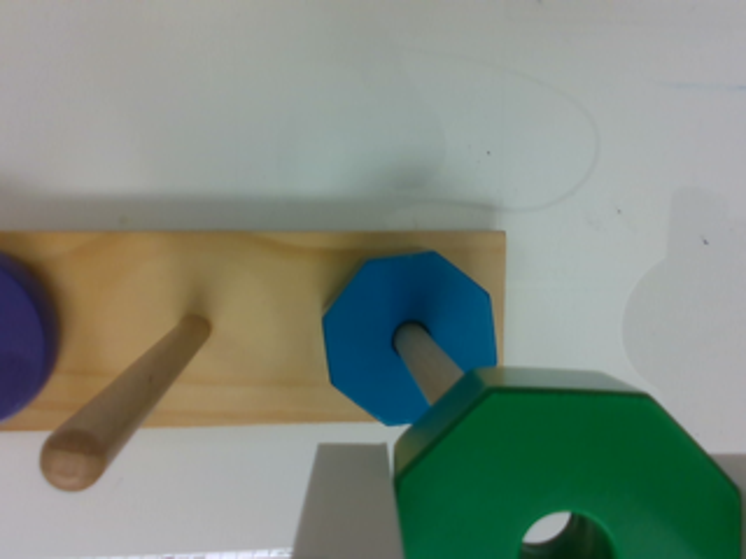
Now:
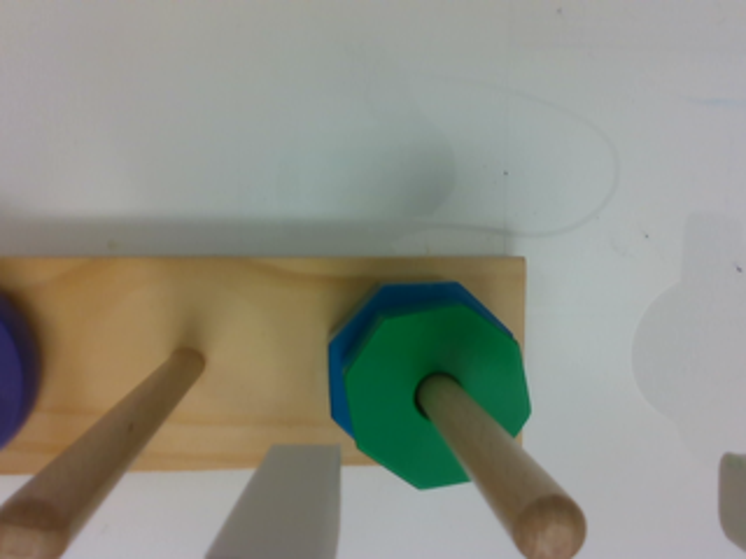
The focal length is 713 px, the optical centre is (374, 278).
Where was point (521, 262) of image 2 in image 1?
[501, 235]
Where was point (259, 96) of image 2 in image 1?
[259, 81]
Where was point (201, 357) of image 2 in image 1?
[208, 323]
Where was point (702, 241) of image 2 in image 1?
[670, 215]
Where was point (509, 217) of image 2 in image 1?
[491, 194]
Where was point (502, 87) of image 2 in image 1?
[485, 72]
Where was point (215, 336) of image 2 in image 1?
[220, 304]
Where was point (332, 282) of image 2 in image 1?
[326, 255]
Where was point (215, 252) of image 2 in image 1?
[219, 227]
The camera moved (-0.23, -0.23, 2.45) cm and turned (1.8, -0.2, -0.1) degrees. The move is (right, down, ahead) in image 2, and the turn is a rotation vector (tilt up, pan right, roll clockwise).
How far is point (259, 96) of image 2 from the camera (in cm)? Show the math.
Same point in image 1: (259, 81)
Lens distortion: small
Without the rotation = (259, 81) rotated by (-1.8, 0.2, 0.1) degrees = (263, 105)
Parallax in y = 105 - 96 = 9 px, too small to triangulate
Depth by eye ≈ 29.6 cm
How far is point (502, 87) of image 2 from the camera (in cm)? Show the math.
Same point in image 1: (485, 72)
Lens distortion: small
Without the rotation = (485, 72) rotated by (-1.8, 0.2, 0.1) degrees = (487, 96)
Parallax in x = 487 - 502 = -15 px
Pixels from centre = 487 - 374 = 113 px
Depth = (focal length · move right - pixels from centre · move ahead) / parallax = (713 · (-0.23) - 113 · 2.45) / (-15) = (-163.99 - 276.85) / (-15) = -440.84 / (-15) = 29.4 cm
